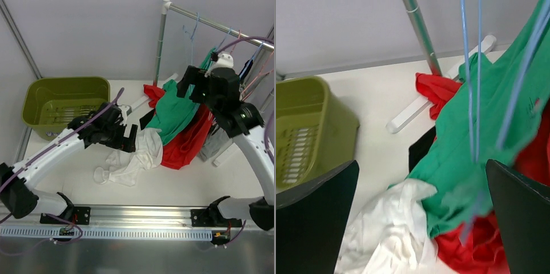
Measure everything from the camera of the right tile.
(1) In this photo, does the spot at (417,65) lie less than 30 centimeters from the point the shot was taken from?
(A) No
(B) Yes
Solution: A
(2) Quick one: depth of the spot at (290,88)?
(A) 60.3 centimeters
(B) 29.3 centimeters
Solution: A
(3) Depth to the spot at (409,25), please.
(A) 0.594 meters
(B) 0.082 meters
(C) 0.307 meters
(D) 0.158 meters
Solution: A
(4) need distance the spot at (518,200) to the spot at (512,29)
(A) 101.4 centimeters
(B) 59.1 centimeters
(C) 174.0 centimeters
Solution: B
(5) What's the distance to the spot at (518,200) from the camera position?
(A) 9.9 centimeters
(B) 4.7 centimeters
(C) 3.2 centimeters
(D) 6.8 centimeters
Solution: A
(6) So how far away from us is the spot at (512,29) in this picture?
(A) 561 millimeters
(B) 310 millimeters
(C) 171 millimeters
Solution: A
